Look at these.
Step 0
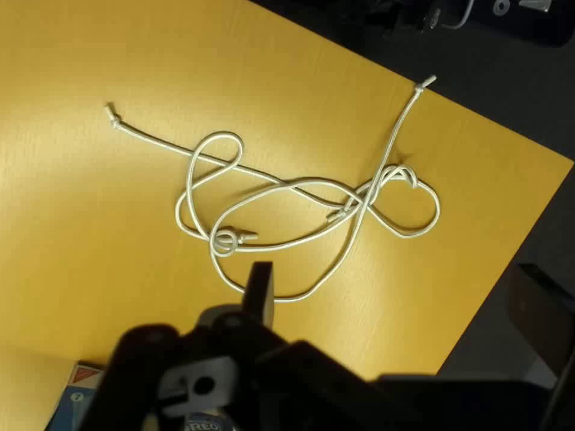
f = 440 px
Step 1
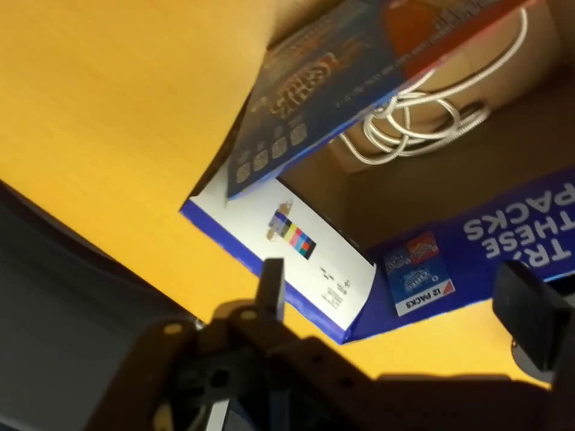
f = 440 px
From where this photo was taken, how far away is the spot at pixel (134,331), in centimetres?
66.7
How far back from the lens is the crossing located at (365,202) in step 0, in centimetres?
59.2
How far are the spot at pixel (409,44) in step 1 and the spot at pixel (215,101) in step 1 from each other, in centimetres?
29.2
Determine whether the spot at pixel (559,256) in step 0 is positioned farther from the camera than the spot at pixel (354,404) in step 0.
Yes
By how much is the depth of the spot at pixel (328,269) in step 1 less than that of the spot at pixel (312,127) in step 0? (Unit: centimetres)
22.4
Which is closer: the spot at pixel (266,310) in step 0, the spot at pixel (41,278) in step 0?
spot at pixel (266,310) in step 0
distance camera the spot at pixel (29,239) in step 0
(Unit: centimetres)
56.1
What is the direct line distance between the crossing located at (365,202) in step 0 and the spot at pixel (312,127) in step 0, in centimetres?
12.6
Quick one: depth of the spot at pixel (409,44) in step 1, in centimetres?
21.2
